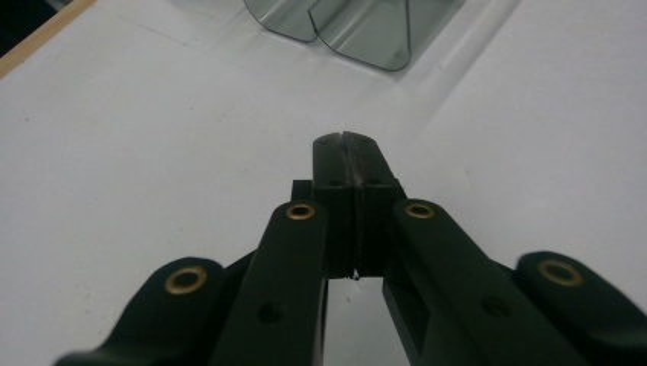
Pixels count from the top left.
(1) Please compare the point at (489,115) and the point at (286,267) and say which is nearer to the camera.
Solution: the point at (286,267)
(2) Distance, the point at (119,195) to the point at (191,121) in inches? Round it.
Solution: 2 inches
(3) Looking at this photo, is the point at (342,191) or the point at (119,195) farther from where the picture was taken?
Solution: the point at (119,195)
